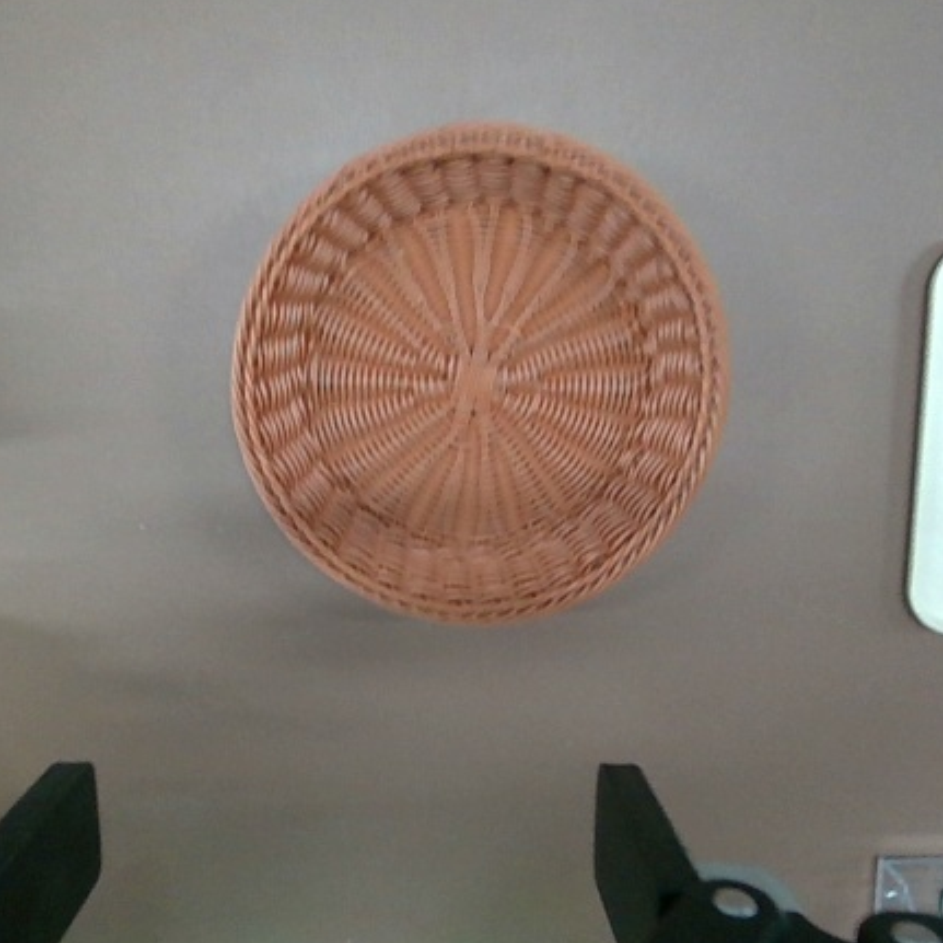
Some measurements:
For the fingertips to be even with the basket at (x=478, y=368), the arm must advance 39 centimetres.
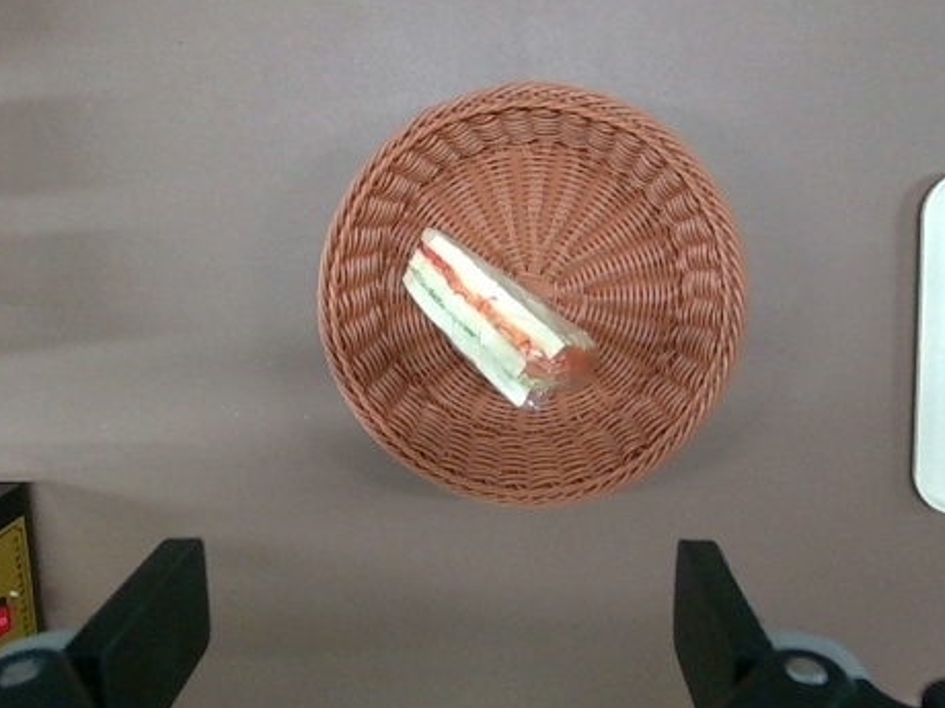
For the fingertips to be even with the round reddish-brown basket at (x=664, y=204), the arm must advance 42 centimetres.
